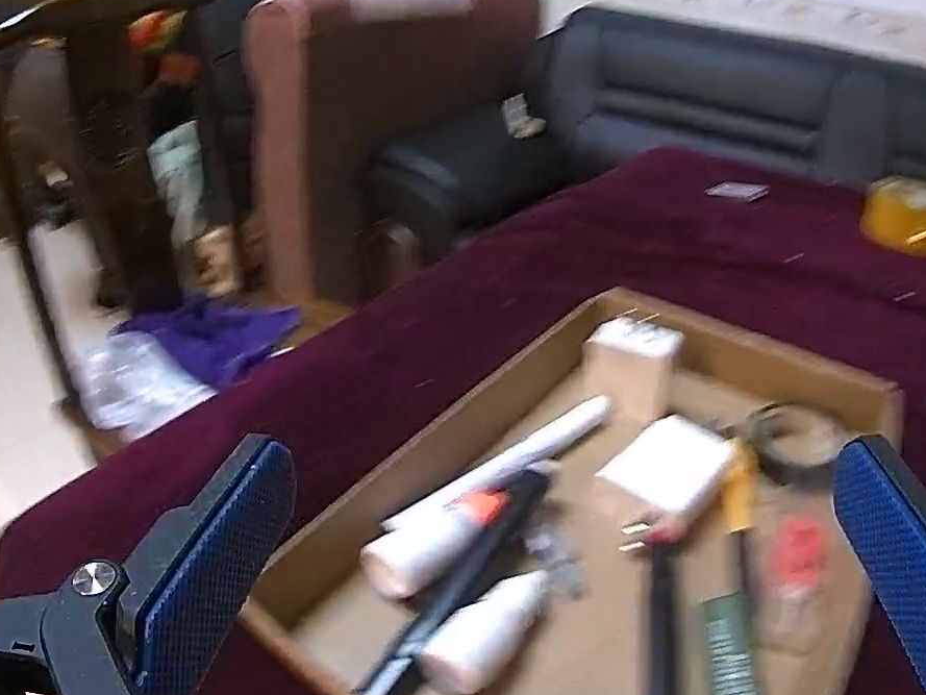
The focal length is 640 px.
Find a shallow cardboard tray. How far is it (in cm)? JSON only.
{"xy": [774, 349], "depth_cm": 37.5}
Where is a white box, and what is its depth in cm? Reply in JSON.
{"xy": [675, 472], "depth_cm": 29.0}
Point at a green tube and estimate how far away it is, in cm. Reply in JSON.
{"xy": [734, 680], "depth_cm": 20.0}
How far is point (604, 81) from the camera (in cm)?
171.6
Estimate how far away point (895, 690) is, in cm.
20.1
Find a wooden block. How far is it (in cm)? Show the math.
Position in the image: (633, 363)
Opposite edges: (618, 412), (638, 319)
Span in pixels = sqrt((638 - 618)^2 + (412 - 319)^2) = 95 px
Actual span: about 5.6 cm
Depth = focal length * actual span / span in pixels = 640 * 5.6 / 95 = 37.7 cm
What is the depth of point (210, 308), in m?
0.853
